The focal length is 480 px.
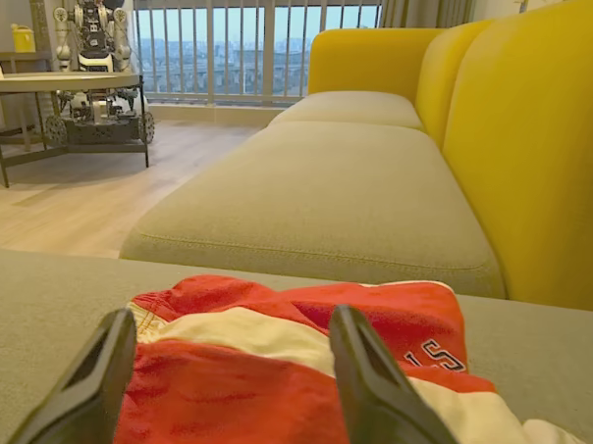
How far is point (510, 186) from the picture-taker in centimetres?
78.9

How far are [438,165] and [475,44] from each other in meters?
0.50

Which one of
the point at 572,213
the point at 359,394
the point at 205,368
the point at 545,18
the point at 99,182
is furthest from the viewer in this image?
the point at 99,182

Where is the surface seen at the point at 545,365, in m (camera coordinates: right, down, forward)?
(0.181, 0.106, 0.370)

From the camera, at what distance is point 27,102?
310.5 centimetres

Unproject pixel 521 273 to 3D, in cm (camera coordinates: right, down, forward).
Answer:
(29.3, 7.1, 67.8)

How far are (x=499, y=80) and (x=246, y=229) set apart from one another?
60.1 cm

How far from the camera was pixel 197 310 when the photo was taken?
0.942 ft

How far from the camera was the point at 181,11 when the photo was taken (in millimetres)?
4104

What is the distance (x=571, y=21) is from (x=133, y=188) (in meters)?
1.83

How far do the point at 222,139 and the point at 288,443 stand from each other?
333.3 cm

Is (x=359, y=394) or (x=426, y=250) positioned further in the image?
(x=426, y=250)

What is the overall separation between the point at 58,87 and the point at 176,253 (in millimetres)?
1764

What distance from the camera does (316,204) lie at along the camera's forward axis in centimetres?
78.4

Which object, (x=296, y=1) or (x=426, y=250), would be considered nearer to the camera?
(x=426, y=250)

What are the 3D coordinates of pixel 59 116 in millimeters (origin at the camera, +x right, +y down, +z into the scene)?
(-1468, -666, 2928)

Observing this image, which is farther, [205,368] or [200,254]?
[200,254]

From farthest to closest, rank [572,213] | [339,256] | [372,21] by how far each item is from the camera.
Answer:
[372,21]
[339,256]
[572,213]

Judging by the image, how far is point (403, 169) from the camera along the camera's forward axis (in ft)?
3.49

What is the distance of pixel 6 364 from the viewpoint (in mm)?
316

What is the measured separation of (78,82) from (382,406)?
2.36 m

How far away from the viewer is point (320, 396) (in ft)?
0.74

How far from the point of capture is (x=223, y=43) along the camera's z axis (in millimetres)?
4130
